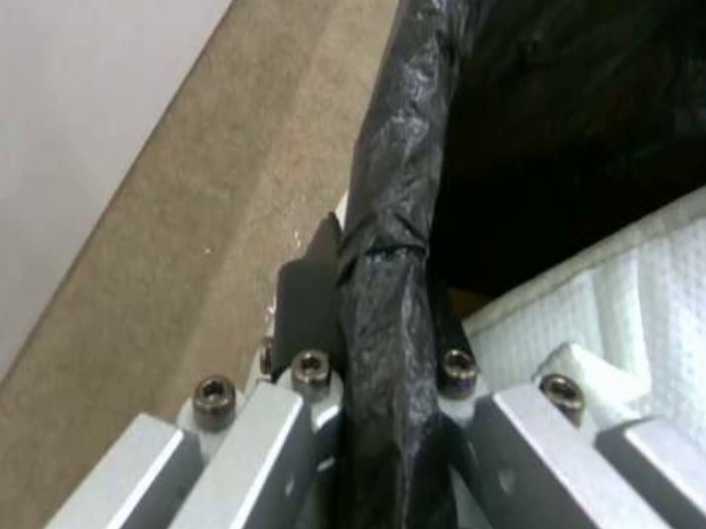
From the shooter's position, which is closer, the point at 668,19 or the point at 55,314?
the point at 668,19

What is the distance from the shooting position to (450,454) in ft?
0.306

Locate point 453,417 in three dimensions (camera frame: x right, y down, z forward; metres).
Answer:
(0.018, 0.021, 0.092)

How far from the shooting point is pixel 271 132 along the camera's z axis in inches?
25.00

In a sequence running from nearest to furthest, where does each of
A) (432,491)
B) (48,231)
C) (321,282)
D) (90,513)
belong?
(90,513), (432,491), (321,282), (48,231)

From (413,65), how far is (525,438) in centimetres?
6.5

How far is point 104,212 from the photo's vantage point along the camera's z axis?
21.20 inches

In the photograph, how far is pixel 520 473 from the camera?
7.8 cm

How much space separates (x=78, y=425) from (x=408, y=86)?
1.502ft

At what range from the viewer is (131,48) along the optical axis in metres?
0.490

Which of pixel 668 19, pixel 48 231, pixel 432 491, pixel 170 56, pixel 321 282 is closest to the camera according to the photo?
pixel 432 491

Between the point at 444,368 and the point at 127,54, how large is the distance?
501 millimetres

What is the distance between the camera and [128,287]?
0.510 meters

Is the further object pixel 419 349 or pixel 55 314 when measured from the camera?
pixel 55 314

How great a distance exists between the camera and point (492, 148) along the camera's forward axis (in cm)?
19.3

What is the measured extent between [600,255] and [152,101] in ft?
1.719

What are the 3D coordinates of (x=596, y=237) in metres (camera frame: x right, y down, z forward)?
(0.104, -0.009, 0.219)

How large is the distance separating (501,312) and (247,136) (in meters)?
0.494

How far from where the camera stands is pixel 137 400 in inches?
18.35

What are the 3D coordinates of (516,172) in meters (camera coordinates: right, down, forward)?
(0.066, -0.028, 0.205)

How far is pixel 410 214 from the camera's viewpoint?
4.04 inches

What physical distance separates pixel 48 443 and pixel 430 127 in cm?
46.9

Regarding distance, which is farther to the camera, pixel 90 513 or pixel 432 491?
pixel 432 491
